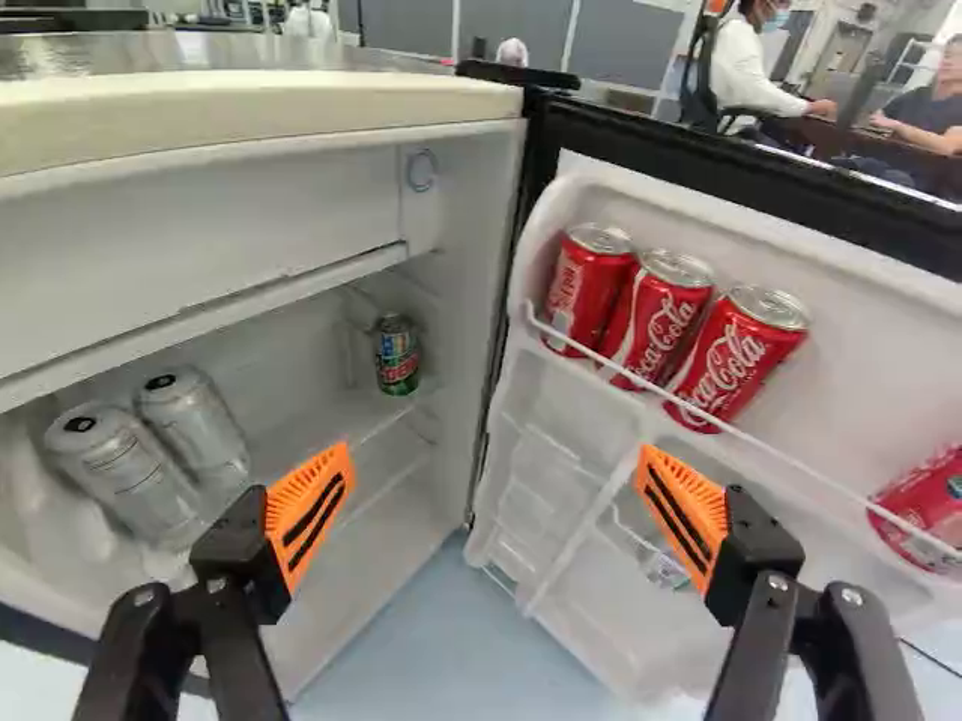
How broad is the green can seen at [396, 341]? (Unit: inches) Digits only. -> 2.3
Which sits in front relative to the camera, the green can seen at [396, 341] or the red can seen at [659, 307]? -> red can
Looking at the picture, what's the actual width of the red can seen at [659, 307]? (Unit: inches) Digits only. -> 2.2
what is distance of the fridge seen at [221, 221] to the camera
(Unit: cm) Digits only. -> 24.7
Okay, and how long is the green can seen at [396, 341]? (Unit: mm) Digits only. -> 123
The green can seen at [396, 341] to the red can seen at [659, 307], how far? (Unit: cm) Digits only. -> 34.7
